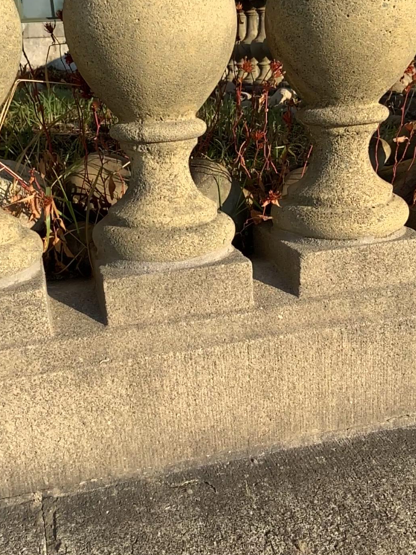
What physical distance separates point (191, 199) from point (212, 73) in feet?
0.51

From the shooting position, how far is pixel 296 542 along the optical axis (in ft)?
2.36

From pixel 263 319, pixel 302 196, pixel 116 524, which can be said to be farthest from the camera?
pixel 302 196

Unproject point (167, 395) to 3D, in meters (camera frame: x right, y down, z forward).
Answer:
(-0.05, 0.15, 0.79)

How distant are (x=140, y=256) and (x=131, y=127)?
0.16m

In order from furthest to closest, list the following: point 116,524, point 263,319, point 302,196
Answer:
point 302,196, point 263,319, point 116,524

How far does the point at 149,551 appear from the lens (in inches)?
28.0

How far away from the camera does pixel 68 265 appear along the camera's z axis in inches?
36.5

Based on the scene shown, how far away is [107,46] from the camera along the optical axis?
0.70 meters

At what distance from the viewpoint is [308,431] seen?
0.87 m

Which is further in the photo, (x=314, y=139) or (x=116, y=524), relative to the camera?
(x=314, y=139)

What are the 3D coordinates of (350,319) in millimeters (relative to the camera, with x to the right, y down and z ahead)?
(187, 55, 841)

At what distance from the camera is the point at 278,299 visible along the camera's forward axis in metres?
0.83

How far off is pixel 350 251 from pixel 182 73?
0.32 metres

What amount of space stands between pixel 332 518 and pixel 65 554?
1.00ft

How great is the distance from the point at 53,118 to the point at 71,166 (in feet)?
0.25

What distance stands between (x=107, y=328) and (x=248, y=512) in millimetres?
273

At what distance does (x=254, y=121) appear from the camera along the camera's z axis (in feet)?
3.31

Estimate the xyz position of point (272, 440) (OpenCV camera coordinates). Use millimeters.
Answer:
(86, 216, 857)

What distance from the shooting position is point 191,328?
0.79 metres

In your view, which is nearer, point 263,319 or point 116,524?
point 116,524

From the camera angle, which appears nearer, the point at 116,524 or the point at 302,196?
the point at 116,524

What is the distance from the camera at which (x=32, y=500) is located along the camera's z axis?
30.3 inches
